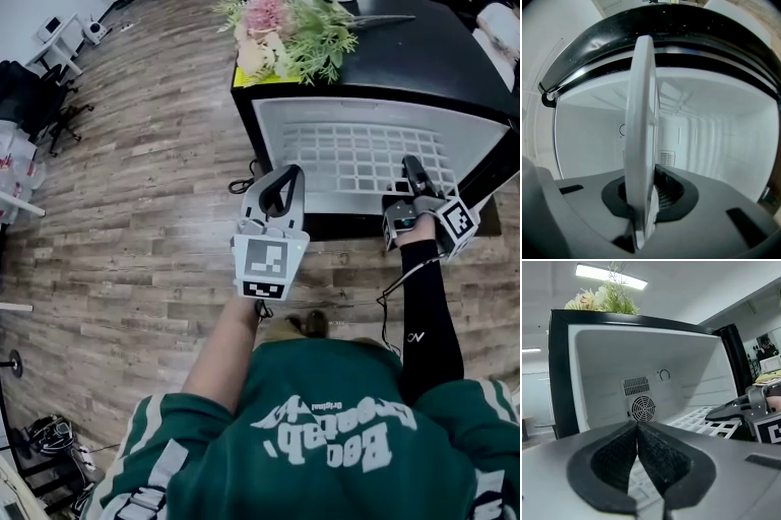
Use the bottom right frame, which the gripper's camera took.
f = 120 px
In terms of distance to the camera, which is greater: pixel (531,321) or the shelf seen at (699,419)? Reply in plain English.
Comparing the shelf seen at (699,419) and pixel (531,321), the more distant object is pixel (531,321).

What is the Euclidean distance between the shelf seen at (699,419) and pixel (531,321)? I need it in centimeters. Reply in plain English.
Taking depth into account, the shelf seen at (699,419) and pixel (531,321) are 462.1cm apart.

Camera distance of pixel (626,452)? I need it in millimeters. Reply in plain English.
In this image, the depth of pixel (626,452) is roughly 100mm.

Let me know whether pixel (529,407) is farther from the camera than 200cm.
Yes

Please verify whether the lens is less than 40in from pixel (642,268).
No

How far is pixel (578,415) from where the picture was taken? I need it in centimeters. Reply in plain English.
Pixel (578,415) lies at roughly 11.1cm from the camera.

